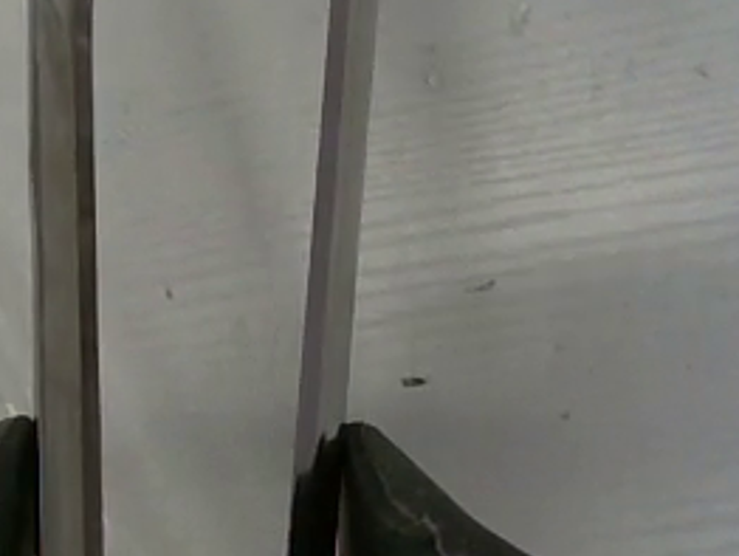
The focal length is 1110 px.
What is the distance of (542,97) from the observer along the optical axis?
204 millimetres

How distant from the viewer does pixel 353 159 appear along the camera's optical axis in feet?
0.69

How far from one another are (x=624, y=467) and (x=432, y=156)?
0.07 m

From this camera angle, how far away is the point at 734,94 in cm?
19.8

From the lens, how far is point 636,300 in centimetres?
20.1

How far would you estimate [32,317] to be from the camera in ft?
0.73

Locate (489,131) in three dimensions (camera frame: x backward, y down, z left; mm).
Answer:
(-206, -26, -21)

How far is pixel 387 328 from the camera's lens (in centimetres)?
20.9

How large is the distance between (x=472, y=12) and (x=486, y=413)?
0.239ft

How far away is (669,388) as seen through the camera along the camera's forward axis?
0.20 meters

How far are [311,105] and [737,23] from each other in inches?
2.95

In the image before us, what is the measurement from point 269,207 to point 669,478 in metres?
0.09

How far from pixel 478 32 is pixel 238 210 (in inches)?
2.17

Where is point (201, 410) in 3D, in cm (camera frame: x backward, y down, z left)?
(-21.5, 2.6, 3.3)

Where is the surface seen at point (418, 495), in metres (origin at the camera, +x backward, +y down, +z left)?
(-0.117, 0.023, -0.005)

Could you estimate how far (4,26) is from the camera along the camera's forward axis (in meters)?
0.22

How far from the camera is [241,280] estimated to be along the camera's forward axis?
0.21m

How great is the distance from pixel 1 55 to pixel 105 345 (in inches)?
2.52
